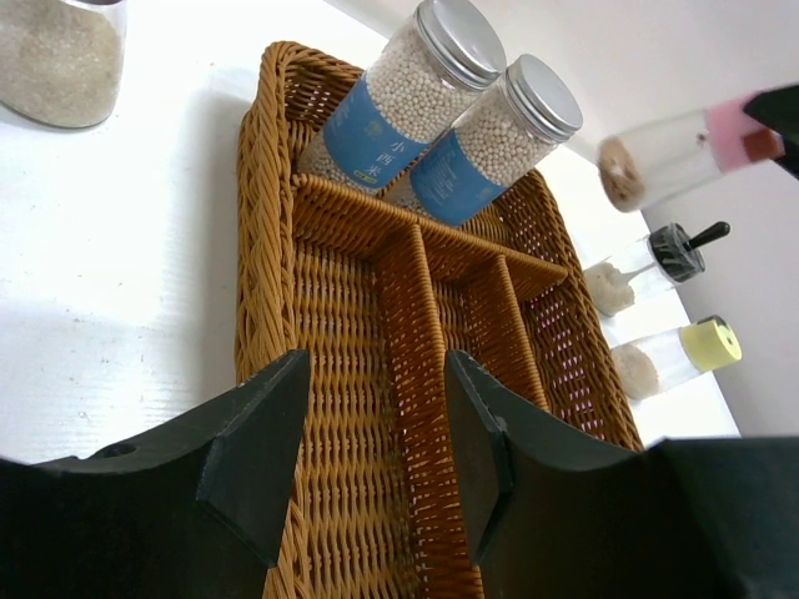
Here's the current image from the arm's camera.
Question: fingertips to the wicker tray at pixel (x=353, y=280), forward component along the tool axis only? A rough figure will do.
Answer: Around 0.15 m.

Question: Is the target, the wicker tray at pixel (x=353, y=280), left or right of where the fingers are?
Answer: Left.

